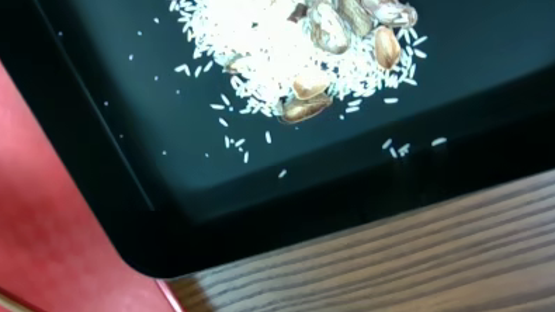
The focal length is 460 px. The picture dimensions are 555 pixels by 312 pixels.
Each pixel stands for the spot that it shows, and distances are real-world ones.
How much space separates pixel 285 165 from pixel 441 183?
0.253 ft

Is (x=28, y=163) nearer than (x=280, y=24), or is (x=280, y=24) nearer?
(x=280, y=24)

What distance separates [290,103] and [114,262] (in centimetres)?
15.6

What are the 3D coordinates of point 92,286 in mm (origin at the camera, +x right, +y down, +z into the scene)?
(-128, 90, 294)

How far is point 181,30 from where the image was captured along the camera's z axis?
0.749 ft

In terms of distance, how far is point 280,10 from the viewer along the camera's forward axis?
0.216 metres

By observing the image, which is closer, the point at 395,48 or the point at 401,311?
the point at 395,48

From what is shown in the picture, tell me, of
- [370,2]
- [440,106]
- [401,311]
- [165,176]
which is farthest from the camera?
[401,311]

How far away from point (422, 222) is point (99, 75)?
0.194 metres

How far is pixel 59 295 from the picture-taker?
30.0cm

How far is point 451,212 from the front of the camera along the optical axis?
0.260 metres

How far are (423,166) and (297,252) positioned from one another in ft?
0.285

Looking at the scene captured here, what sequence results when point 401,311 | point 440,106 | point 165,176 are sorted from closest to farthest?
point 440,106, point 165,176, point 401,311

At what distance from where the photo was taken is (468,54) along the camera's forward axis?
22.7cm

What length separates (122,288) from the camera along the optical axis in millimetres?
293

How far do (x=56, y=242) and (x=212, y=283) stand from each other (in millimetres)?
108

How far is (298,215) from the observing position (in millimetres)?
248

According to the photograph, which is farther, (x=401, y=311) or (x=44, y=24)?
(x=401, y=311)

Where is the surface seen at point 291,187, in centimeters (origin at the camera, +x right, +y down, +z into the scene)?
(0.7, 1.8, 25.8)

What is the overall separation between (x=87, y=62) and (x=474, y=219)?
0.736 feet

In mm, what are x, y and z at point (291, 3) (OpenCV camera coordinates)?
(5, -68, 215)

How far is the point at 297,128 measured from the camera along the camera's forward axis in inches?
9.63

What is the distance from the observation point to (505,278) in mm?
273
